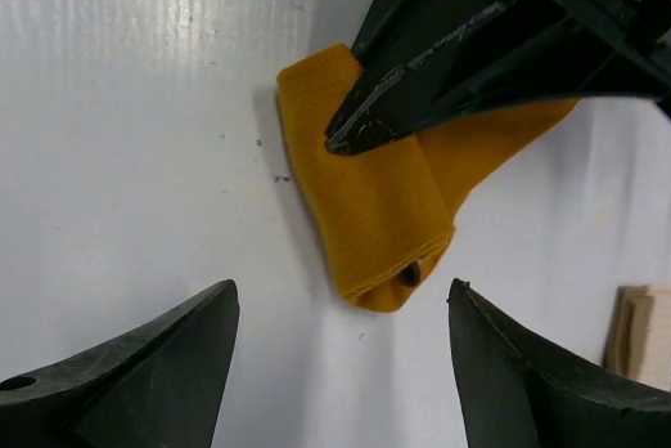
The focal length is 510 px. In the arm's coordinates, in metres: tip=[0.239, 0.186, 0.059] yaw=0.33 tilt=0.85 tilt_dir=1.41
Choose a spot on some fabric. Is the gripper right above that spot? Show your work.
Fabric: at (383, 202)
Where the gripper would land: (281, 260)
Offset right in the image ≈ 0.026 m
Offset up in the image ≈ 0.024 m
Image right, in the arm's axes = (cos(yaw), sin(yaw)) = (cos(0.33), sin(0.33)) = (0.946, 0.324)
Image up, in the arm's axes = (-sin(yaw), cos(yaw)) = (-0.324, 0.946)
Move = offset right × image right + offset up × image up = 0.026 × (0.946, 0.324) + 0.024 × (-0.324, 0.946) = (0.017, 0.031) m
Goal = tip + move = (0.239, 0.186) + (0.017, 0.031) = (0.256, 0.217) m
Length of the move = √(0.017² + 0.031²) = 0.035 m
Lined up (within 0.02 m)? 0.035 ≥ 0.02, so no
